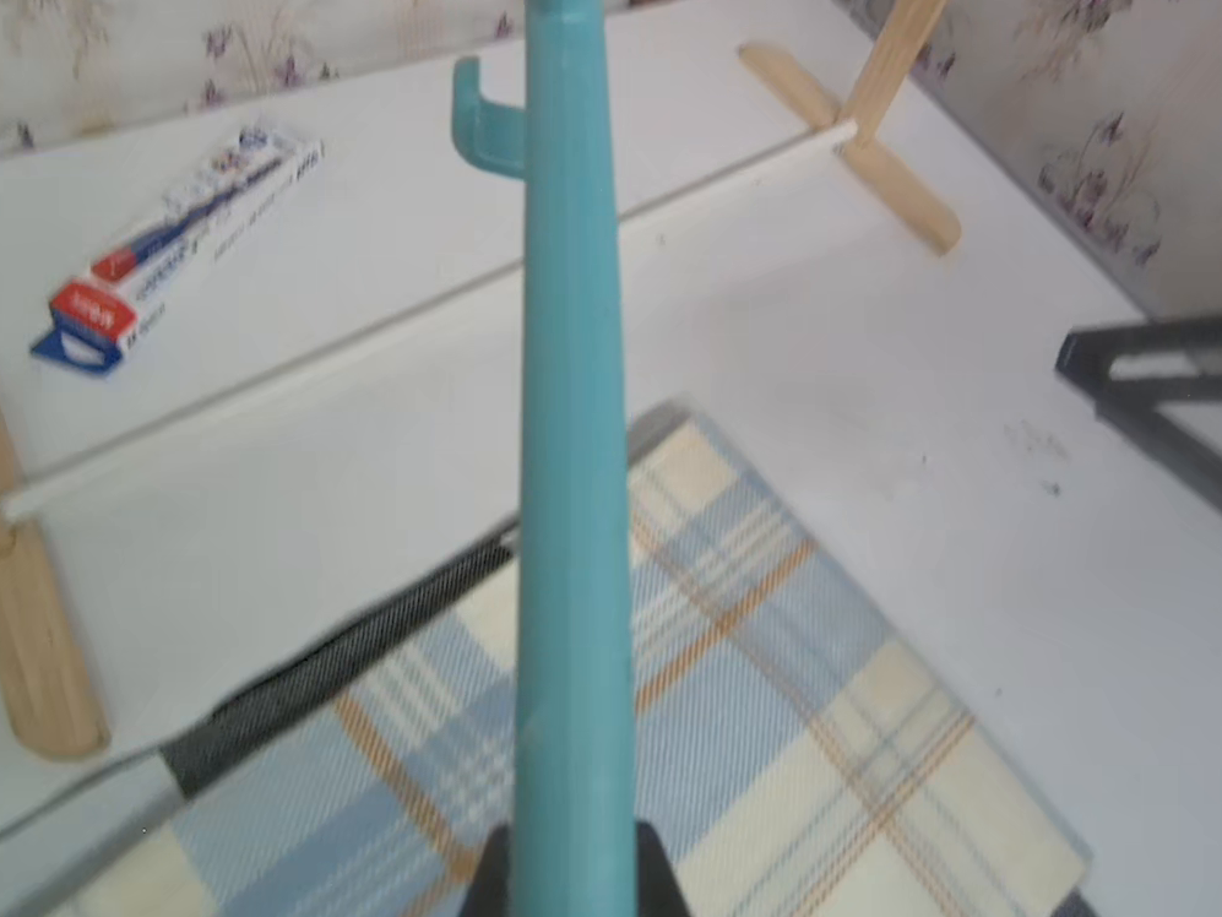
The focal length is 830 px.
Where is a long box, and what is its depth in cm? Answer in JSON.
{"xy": [179, 254], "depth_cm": 47.5}
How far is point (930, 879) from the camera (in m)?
0.349
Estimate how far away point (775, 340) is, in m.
0.527
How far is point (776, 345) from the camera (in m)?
0.525
